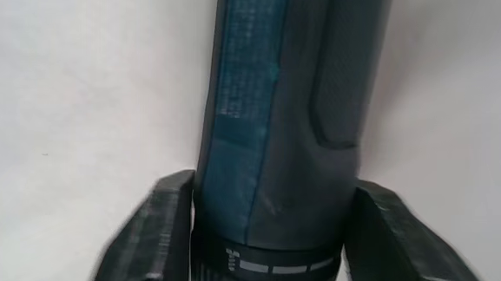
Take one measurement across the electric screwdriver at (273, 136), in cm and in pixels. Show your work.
True size ≈ 3.4 cm
Opposite edges: (203, 128), (358, 147)
Size in pixels = √((358 - 203)² + (147 - 128)²) = 156 px
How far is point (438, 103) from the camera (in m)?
0.09
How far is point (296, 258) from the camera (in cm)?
7.4
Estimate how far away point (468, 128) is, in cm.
9.2
